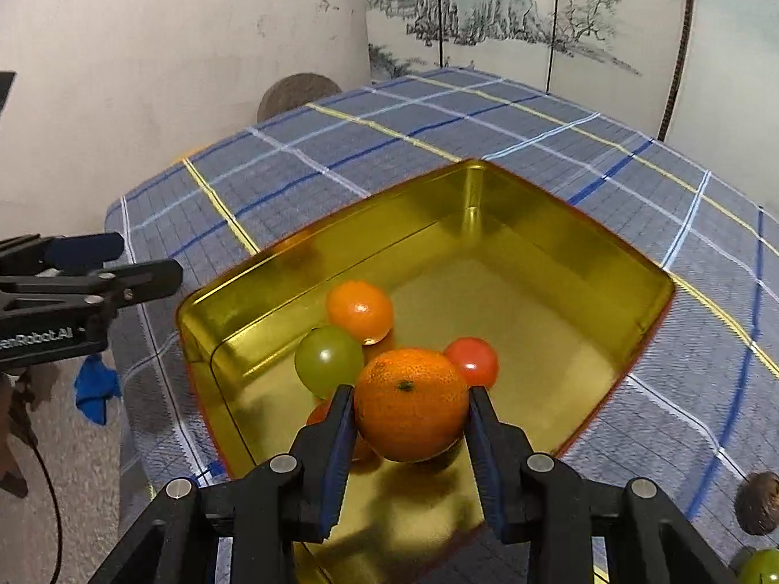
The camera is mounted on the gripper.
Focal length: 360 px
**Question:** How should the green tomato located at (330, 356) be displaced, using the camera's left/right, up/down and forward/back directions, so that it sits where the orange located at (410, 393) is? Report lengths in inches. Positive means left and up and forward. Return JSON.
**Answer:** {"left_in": -1.5, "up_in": 0.0, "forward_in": -2.5}

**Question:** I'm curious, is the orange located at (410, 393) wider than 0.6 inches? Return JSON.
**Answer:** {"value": true}

